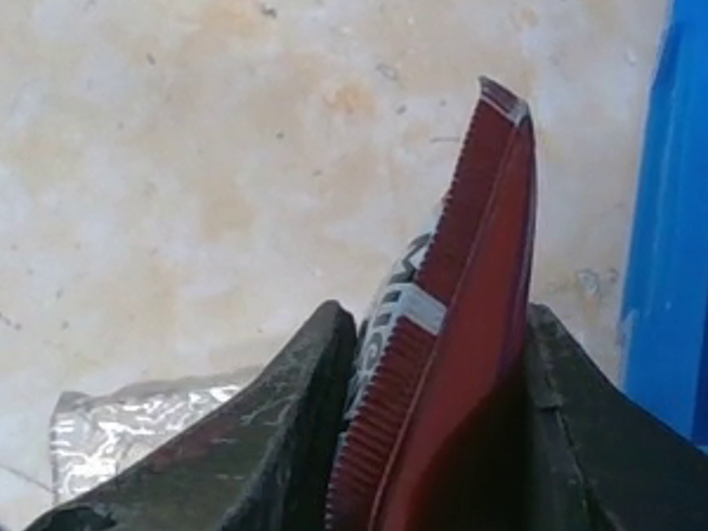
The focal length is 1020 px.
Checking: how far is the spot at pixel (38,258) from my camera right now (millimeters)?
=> I'd estimate 298mm.
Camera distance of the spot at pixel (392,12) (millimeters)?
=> 305mm or so.
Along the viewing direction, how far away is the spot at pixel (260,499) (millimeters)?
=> Roughly 84mm from the viewpoint.
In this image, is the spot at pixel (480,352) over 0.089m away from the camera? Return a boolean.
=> True
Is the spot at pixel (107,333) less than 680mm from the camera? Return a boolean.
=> True
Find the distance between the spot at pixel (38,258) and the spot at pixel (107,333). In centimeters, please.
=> ~3.1cm
